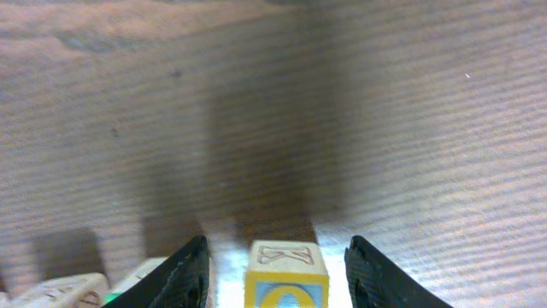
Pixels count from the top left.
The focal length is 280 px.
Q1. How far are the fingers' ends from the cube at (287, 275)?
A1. 0.9 centimeters

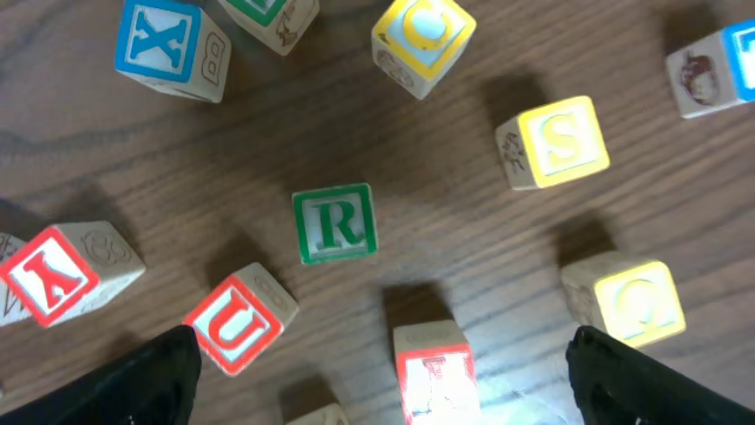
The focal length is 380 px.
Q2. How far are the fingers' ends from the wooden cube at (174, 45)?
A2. 13.5 centimeters

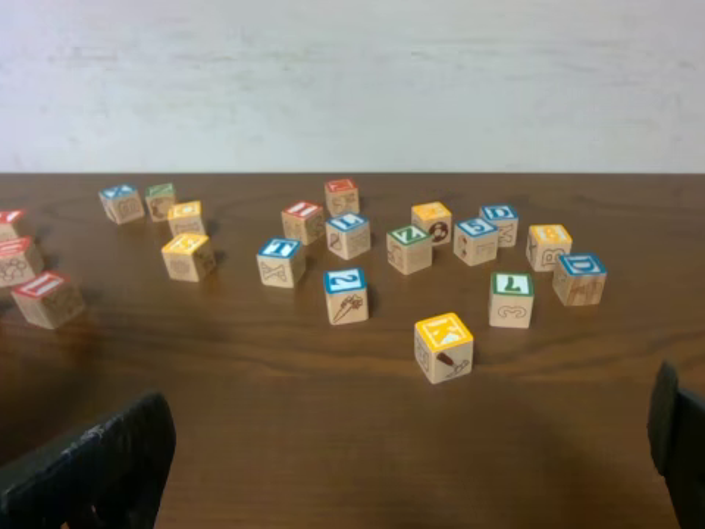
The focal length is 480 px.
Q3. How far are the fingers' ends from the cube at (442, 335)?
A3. 21.7 centimeters

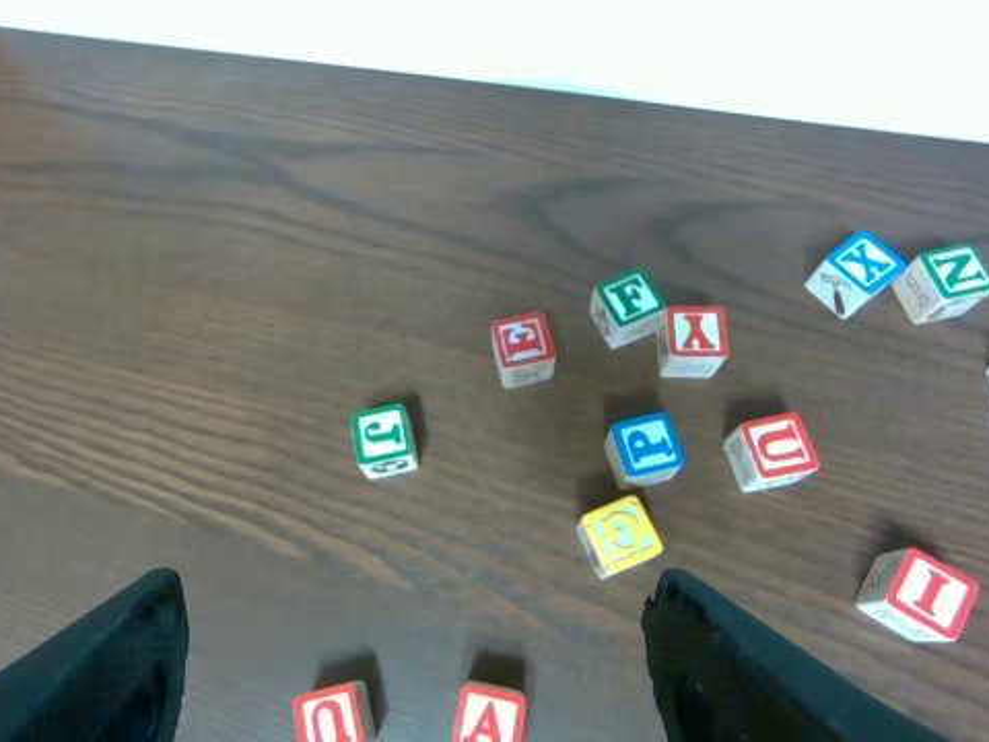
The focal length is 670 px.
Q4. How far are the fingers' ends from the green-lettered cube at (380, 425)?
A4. 26.9 centimeters

